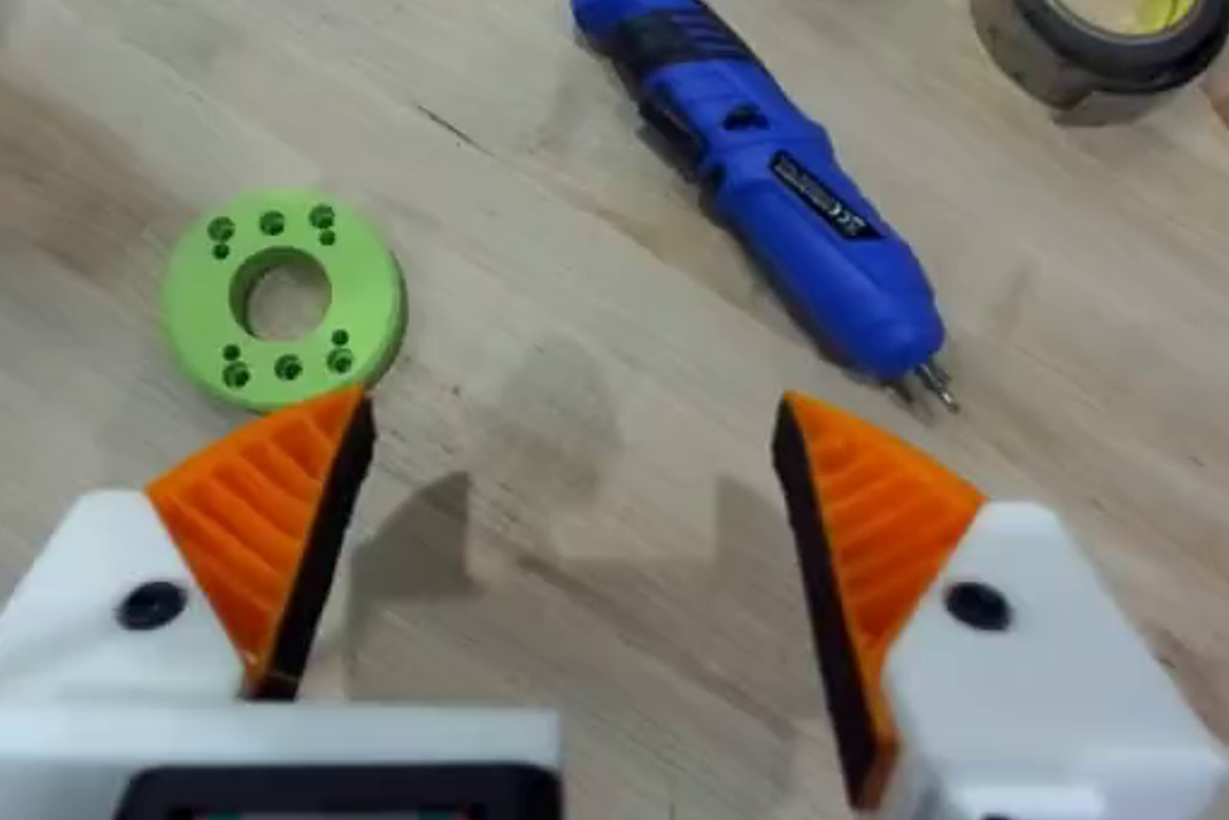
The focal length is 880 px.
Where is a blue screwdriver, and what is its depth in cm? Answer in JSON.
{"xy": [763, 162], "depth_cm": 33.7}
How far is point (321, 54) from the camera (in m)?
0.375
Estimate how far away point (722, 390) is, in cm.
35.9
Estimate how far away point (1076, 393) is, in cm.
37.0
